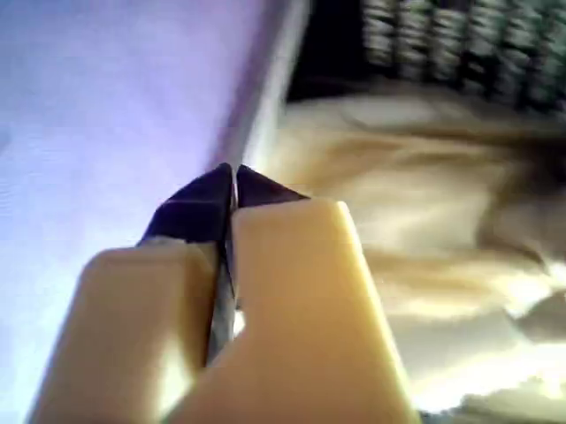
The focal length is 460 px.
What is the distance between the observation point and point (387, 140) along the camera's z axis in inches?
23.08

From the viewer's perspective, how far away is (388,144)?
0.585 meters

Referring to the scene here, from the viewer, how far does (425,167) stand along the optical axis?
58.1cm

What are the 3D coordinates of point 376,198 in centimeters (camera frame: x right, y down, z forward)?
(11.2, -4.1, 57.6)

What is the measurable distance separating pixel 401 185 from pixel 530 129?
0.185 meters

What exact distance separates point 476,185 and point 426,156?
7.4cm

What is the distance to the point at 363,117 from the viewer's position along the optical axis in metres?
0.593

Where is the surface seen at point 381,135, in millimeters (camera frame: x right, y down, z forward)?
(121, -123, 589)

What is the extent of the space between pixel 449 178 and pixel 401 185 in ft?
0.206

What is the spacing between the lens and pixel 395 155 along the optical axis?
1.916 feet

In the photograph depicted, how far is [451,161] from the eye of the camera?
582 mm

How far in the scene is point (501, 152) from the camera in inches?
22.99

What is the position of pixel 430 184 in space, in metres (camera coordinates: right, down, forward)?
(0.182, -0.059, 0.580)

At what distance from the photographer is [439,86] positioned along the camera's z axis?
2.064 ft

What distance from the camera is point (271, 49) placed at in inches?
14.95
